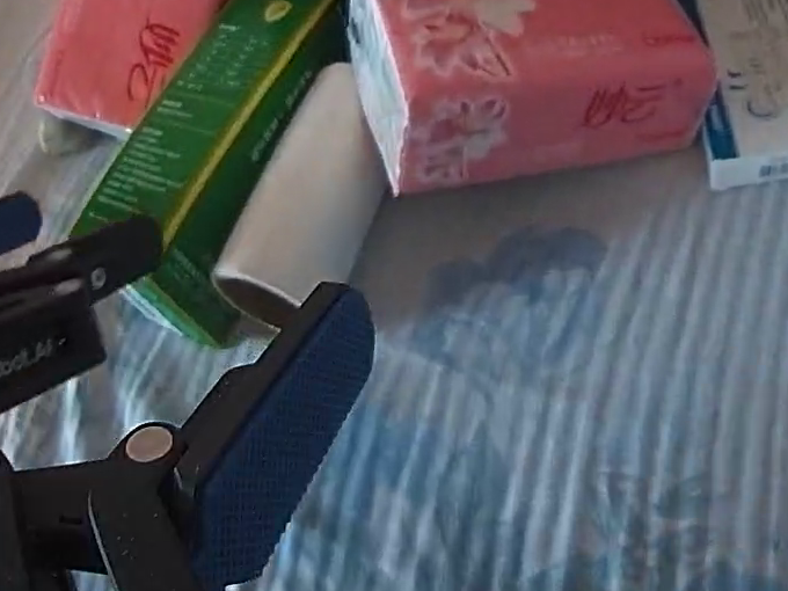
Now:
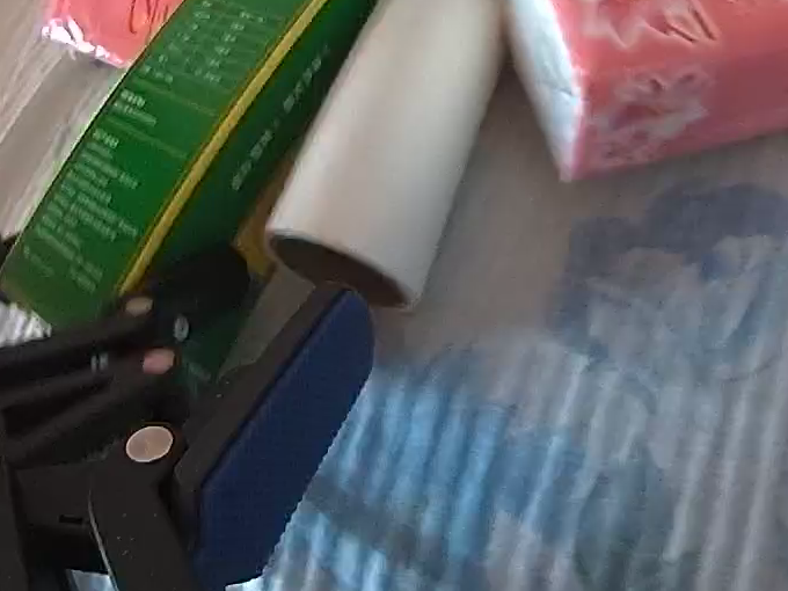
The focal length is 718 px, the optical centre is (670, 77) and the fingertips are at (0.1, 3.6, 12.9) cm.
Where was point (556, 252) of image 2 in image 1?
[422, 288]
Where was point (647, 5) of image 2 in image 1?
[461, 48]
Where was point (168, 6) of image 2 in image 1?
[164, 77]
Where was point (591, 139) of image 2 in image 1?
[414, 151]
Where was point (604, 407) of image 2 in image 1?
[455, 401]
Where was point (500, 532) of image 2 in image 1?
[380, 499]
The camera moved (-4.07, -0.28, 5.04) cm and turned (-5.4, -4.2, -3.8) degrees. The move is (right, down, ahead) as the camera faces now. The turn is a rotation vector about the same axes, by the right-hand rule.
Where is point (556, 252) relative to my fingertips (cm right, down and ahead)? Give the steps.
Match in image 1: (422, 288)
Lens distortion: too large to triangulate
Estimated depth ~ 18.6 cm
Right of the camera ~ -3.0 cm
Down from the camera ~ 4.7 cm
From the fingertips = (right, down, depth) - fingertips = (-3.0, 4.7, 18.6) - (0.1, 3.6, 12.9) = (-3.1, 1.1, 5.7) cm
Between the fingers? no
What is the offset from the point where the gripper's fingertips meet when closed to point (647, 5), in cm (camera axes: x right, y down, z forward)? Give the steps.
Match in image 1: (461, 48)
Lens distortion: small
Without the rotation = (461, 48) rotated by (5.4, 4.2, 3.8) degrees = (520, -31)
Parallax in x = 520 - 647 = -127 px
Pixels from centre = 520 - 670 = -150 px
Depth = (focal length * move right - pixels from centre * move ahead) / parallax = (718 * (-4.07) - (-150) * 5.04) / (-127) = (-2922.26 - (-756)) / (-127) = -2166.26 / (-127) = 17.1 cm
Right of the camera = (x - centre x) * depth / focal length = (647 - 670) * 17.1 / 718 = -0.5 cm
Down from the camera = (y - centre y) * depth / focal length = (5 - 77) * 17.1 / 718 = -1.7 cm
From the fingertips = (right, down, depth) - fingertips = (-0.5, -1.7, 17.1) - (0.1, 3.6, 12.9) = (-0.6, -5.3, 4.2) cm
Between the fingers? no
